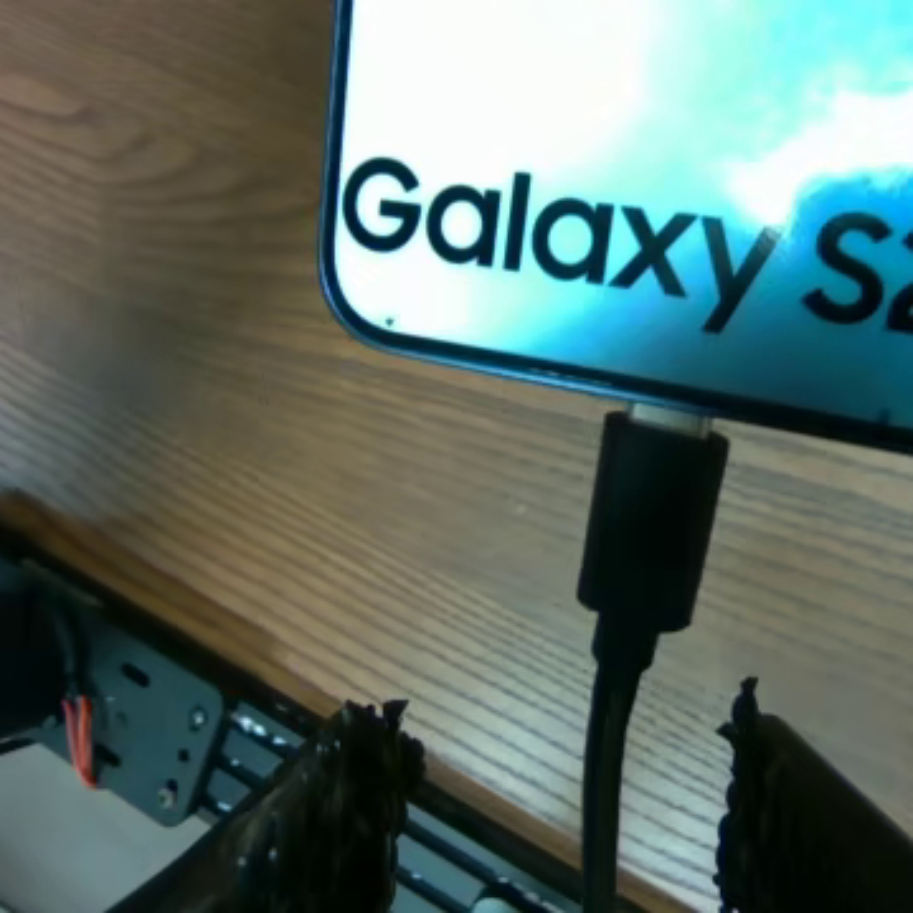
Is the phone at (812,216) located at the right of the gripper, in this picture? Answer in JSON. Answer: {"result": true}
